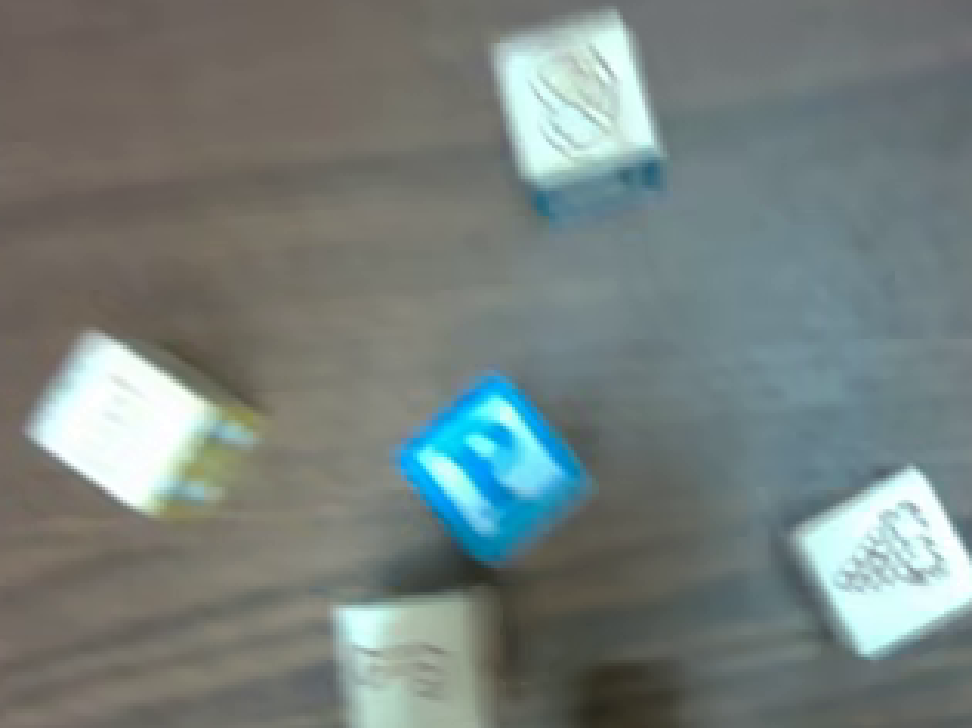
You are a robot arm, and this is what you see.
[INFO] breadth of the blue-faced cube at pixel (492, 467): 3.1 cm
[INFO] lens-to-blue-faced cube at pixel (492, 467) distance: 21.1 cm
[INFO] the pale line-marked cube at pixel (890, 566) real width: 3.0 cm
